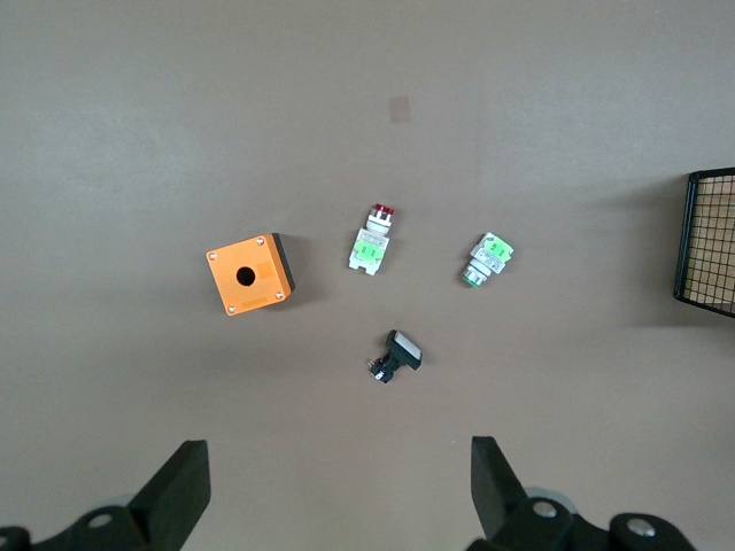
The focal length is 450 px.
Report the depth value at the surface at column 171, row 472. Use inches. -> 5.0 inches
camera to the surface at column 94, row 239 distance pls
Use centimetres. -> 56.7 centimetres
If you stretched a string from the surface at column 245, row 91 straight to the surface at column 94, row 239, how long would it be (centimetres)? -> 27.1 centimetres
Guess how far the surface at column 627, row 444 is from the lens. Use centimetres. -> 60.6 centimetres
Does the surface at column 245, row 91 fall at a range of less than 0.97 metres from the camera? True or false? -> true
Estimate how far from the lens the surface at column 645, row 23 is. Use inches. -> 20.0 inches
